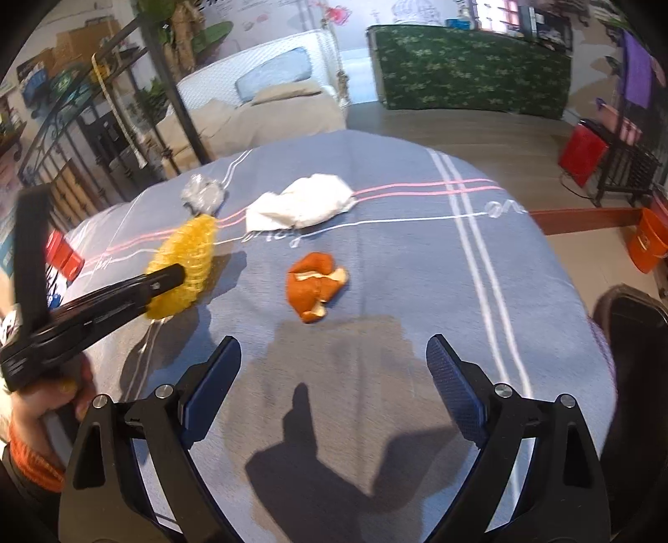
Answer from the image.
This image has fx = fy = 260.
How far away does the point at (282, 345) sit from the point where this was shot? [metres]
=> About 0.182 metres from the camera.
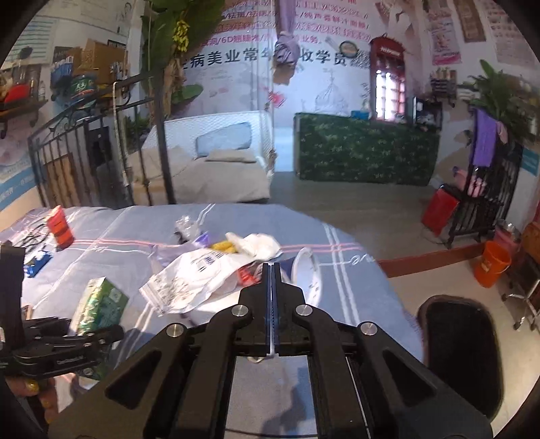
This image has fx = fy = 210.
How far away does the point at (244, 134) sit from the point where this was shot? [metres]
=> About 1.677 metres from the camera.
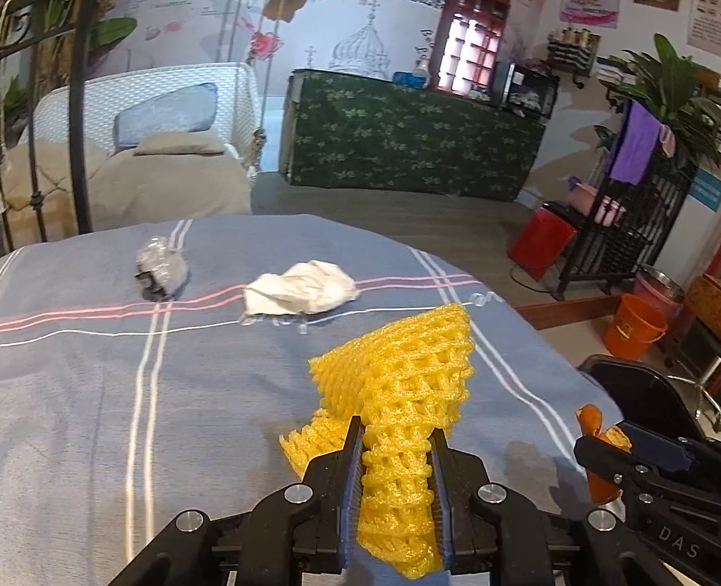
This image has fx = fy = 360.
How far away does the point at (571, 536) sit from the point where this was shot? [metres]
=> About 0.054 metres from the camera.
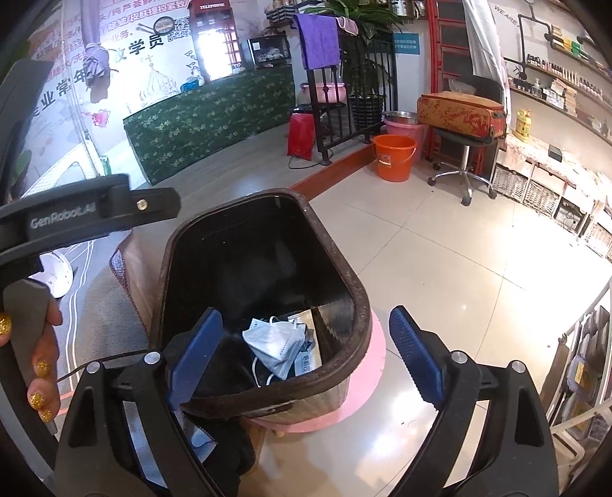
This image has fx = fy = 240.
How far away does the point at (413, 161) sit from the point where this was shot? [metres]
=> About 1.605 metres from the camera.
